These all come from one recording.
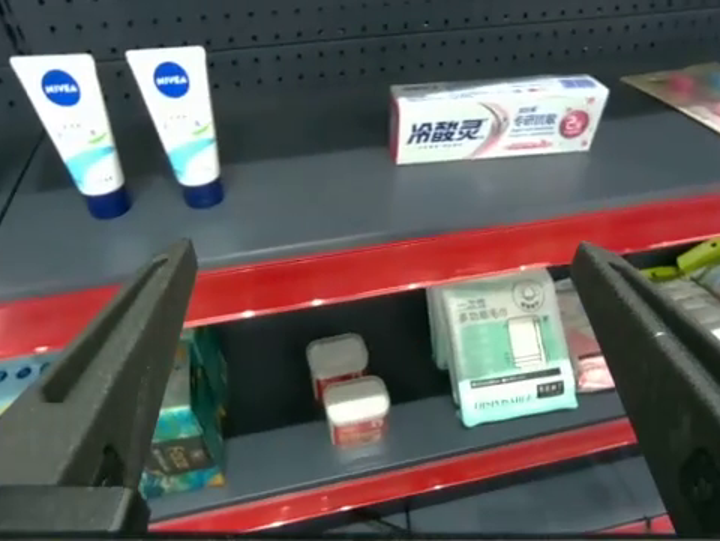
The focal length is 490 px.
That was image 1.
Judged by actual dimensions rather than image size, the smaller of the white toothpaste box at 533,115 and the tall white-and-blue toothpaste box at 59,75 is the tall white-and-blue toothpaste box.
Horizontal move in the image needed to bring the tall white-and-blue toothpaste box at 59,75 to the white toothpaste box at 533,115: right.
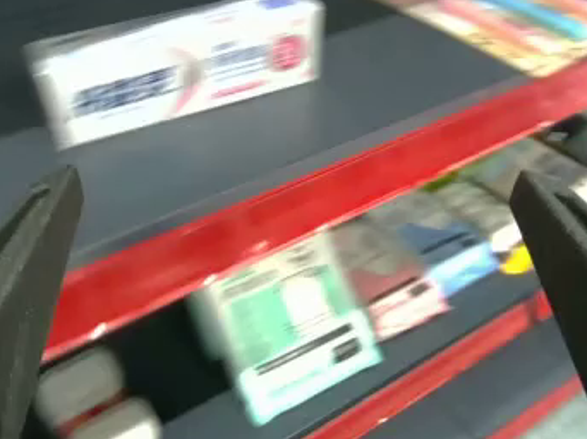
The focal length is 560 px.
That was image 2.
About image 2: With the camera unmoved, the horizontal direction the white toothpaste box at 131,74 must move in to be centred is right.
